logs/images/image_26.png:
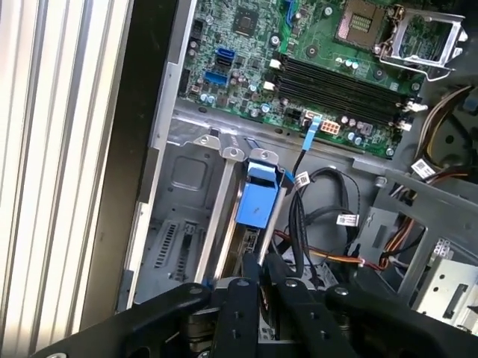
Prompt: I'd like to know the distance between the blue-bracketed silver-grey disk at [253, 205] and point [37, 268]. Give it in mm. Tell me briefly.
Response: That's roughly 325 millimeters.

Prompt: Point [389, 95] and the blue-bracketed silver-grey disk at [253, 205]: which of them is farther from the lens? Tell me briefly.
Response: Point [389, 95] is deeper.

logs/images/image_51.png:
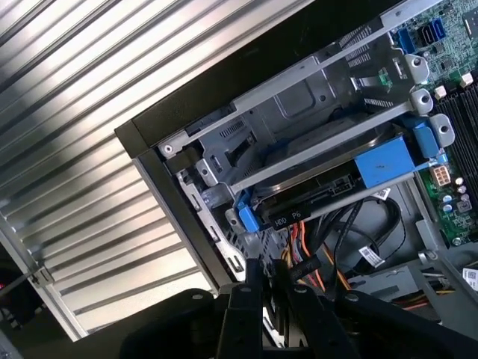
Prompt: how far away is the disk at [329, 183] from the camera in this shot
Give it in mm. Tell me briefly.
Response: I'd estimate 174 millimeters.

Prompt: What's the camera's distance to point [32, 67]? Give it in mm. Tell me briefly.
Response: 358 millimeters, roughly.

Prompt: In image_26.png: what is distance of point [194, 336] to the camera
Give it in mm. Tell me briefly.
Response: It's 100 millimeters away.

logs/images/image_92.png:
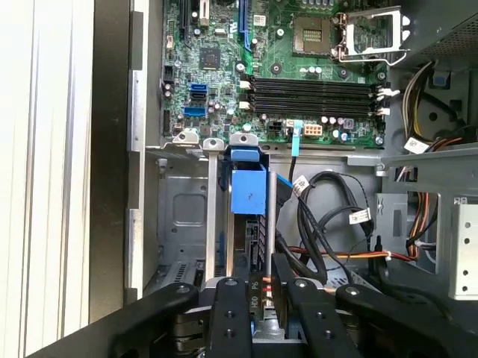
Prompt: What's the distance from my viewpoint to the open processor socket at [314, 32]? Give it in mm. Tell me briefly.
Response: I'd estimate 326 millimeters.

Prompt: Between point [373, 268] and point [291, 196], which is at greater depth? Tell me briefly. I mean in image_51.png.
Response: Point [373, 268] is further.

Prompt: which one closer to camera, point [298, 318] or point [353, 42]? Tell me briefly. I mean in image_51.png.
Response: Point [298, 318], by the look of it.

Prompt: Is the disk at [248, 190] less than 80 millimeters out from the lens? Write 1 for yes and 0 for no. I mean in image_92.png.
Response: 0

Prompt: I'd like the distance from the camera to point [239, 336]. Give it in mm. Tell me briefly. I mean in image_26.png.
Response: 76 millimeters or so.

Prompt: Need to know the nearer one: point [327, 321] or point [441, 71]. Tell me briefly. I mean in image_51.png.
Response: That's point [327, 321].

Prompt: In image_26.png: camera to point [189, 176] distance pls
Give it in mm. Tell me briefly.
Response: Point [189, 176] sits about 341 millimeters away.

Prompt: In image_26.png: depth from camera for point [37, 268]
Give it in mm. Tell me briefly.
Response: Around 360 millimeters.

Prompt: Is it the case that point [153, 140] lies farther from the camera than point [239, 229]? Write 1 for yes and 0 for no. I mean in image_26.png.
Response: 0

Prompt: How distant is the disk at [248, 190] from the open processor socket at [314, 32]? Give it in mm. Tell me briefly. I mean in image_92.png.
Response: Close to 238 millimeters.

